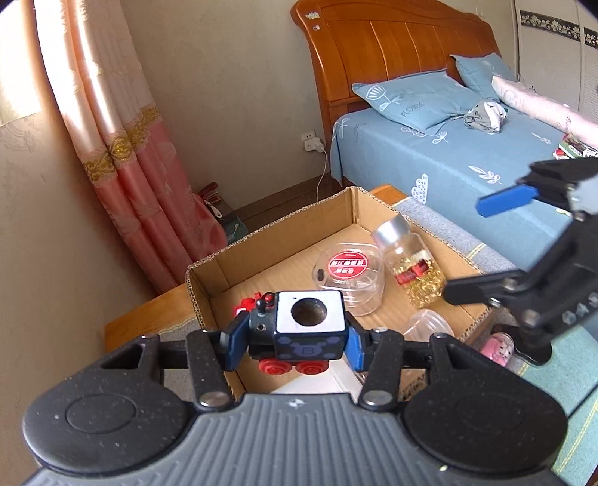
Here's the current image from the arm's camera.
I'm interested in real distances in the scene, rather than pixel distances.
**Question:** What's the straight distance from pixel x=92, y=64 over to pixel x=77, y=283?
**Answer:** Around 40.3 centimeters, point to point.

**Question:** What's the straight distance from pixel x=276, y=181 over to pixel x=250, y=187?
**Answer:** Around 14.8 centimeters, point to point.

**Question:** What's the straight distance from pixel x=355, y=376 over to pixel x=319, y=19?
**Answer:** Around 133.8 centimeters, point to point.

